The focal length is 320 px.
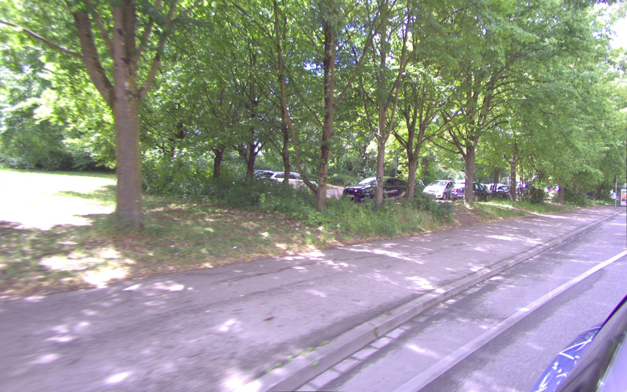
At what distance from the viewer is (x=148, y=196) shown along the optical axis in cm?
1284

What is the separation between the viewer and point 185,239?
20.7 ft

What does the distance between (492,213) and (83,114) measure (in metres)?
16.7

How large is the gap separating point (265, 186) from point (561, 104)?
11.3 meters

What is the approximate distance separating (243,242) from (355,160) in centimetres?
4616

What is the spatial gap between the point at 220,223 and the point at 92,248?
9.86 ft

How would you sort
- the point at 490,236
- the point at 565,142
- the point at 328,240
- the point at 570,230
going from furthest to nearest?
the point at 565,142
the point at 570,230
the point at 490,236
the point at 328,240

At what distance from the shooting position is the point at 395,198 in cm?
1141

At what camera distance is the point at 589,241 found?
33.8 ft

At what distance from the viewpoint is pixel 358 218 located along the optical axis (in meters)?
9.27

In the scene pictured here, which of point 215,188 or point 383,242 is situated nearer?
point 383,242

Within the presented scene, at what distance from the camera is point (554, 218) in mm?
16822

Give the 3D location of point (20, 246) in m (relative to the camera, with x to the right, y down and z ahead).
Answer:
(-4.56, 0.82, 5.11)

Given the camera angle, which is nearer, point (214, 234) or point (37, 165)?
point (214, 234)

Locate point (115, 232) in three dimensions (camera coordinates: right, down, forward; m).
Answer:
(-3.46, 0.69, 5.78)

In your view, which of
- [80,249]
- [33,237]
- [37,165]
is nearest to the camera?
[80,249]

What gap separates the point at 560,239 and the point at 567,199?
29662mm

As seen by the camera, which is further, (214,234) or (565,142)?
(565,142)

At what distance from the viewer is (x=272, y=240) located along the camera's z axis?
7016mm

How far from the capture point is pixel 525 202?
21939 mm

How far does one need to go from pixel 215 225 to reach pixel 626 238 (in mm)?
13563

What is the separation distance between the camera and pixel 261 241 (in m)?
6.89

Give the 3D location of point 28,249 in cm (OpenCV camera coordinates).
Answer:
(-439, 86, 508)
